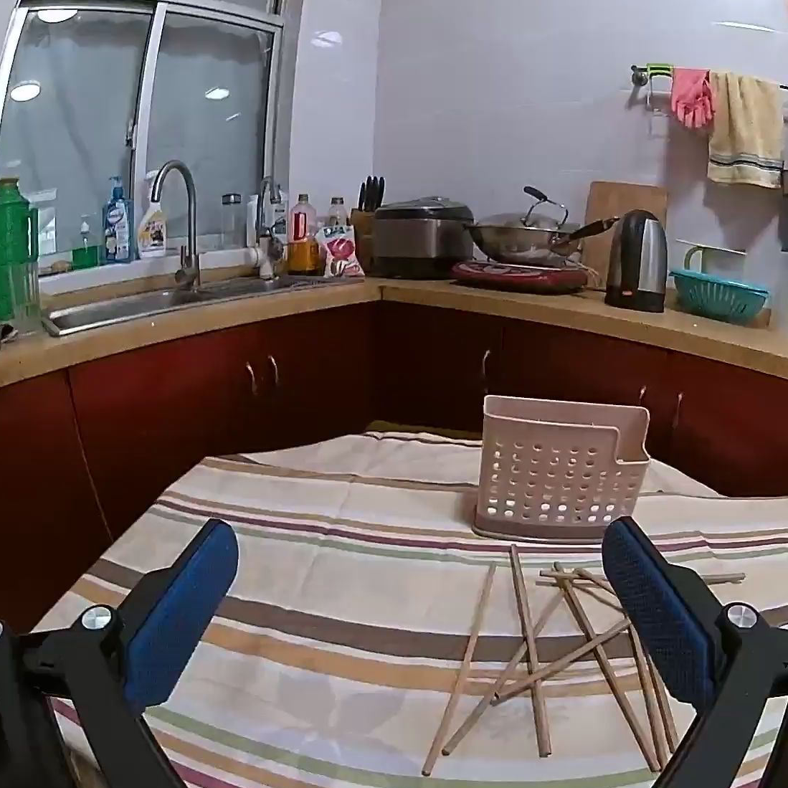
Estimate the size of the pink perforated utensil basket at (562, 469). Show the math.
Actual span ≈ 15.5 cm
Opposite edges: (557, 541), (568, 401)
Span in the image = √((568 − 557)² + (541 − 401)²) = 140 px
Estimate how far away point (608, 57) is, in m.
1.02
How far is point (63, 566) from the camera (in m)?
0.57
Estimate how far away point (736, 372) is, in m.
0.66
